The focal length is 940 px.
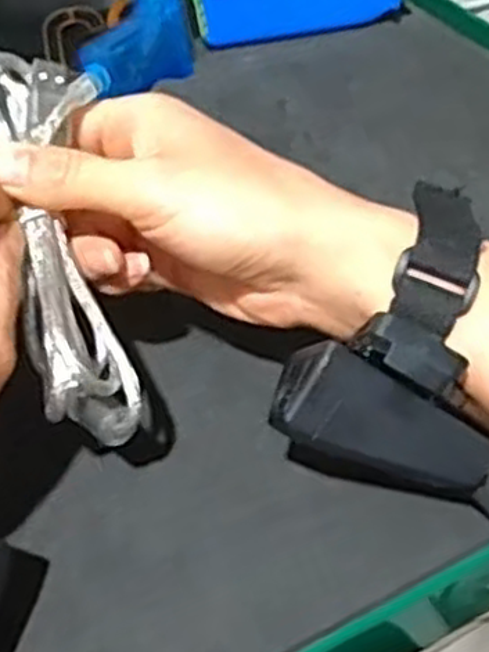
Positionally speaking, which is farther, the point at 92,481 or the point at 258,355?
the point at 258,355

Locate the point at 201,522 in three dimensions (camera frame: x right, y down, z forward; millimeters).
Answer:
(-15, 69, 327)

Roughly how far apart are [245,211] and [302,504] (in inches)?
4.20

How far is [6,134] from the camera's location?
32.7 cm

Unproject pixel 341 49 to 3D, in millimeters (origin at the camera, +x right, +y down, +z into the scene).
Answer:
(61, -172, 594)

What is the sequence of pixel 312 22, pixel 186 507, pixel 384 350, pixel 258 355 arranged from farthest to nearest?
pixel 312 22 → pixel 258 355 → pixel 186 507 → pixel 384 350

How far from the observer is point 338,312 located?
32.8cm

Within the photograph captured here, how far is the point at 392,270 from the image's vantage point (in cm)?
31.1

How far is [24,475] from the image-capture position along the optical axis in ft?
1.295

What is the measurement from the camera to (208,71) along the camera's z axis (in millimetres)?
573

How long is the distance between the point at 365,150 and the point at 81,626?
11.79 inches

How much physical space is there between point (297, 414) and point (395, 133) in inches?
10.34

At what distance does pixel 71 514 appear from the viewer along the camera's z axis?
33.3 centimetres

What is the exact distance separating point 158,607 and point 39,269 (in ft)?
0.393

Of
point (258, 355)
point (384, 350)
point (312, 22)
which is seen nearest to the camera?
point (384, 350)

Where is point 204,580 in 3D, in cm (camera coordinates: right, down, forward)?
(-1.3, 8.5, 30.9)

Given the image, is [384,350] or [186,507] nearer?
[384,350]

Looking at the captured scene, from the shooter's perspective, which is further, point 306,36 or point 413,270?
point 306,36

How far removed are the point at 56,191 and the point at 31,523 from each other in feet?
0.382

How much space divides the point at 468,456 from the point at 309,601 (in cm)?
7.1

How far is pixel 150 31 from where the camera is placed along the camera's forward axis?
0.369 meters

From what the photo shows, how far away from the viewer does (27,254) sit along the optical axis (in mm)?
320

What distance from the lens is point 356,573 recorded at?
31.5cm
